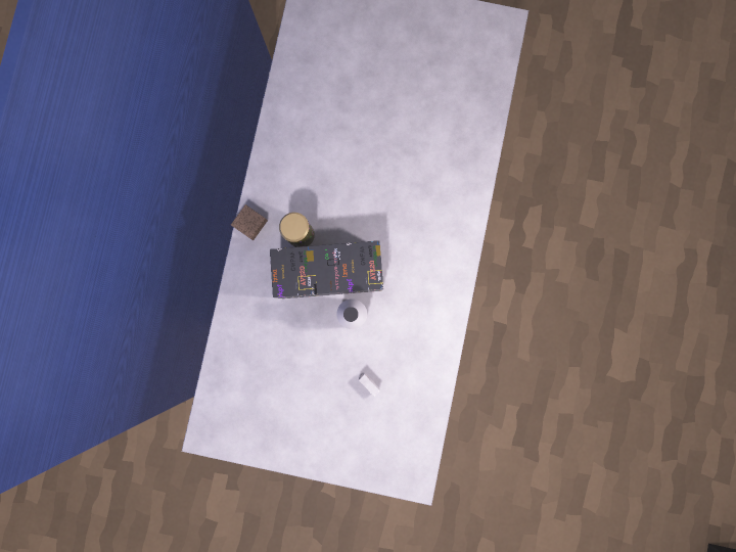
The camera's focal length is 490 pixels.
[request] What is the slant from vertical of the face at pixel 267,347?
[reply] 90°
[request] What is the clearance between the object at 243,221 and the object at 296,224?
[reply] 0.056 m
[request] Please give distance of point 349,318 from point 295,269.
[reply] 0.175 m
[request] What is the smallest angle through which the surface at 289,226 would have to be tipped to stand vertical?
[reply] 90°
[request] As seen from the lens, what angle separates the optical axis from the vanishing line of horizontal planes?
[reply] 86°
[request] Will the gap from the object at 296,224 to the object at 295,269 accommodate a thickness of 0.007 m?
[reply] yep
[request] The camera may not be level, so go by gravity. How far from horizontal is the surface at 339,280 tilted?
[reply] 0°
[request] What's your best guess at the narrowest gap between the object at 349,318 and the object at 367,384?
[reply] 0.111 m
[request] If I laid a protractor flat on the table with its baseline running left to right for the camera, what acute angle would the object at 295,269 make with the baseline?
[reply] 5°
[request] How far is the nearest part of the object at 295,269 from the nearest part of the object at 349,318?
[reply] 0.017 m
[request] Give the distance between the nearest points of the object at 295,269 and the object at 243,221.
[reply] 0.075 m
